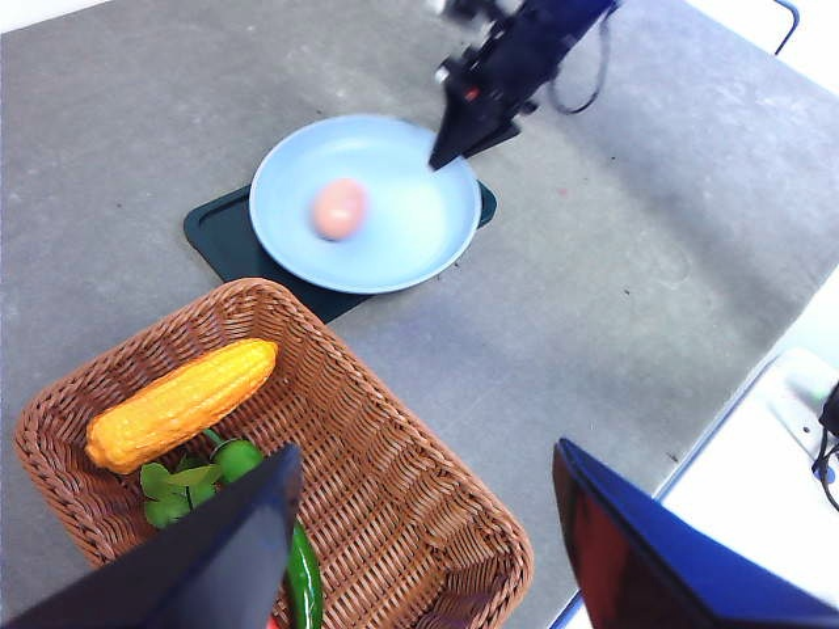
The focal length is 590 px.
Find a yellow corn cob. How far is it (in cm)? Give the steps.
Position in the image: (193, 396)
Opposite edges: (167, 375), (201, 430)
Apparent span = sqrt((201 - 167)**2 + (430 - 375)**2) = 65 px
Physical span ~ 4.4 cm
Depth = focal length * physical span / apparent span = 590 * 4.4 / 65 = 39.9 cm
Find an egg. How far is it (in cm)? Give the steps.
Position in the image: (338, 209)
Opposite edges: (312, 209), (366, 209)
Apparent span = 366 - 312 = 54 px
Physical span ~ 5.0 cm
Depth = focal length * physical span / apparent span = 590 * 5.0 / 54 = 54.6 cm
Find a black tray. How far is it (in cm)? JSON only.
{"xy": [216, 228], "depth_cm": 55.0}
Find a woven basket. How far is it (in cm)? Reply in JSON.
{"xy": [417, 547], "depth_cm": 41.6}
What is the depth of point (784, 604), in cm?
7.0
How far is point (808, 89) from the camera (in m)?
0.846
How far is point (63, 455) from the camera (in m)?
0.378
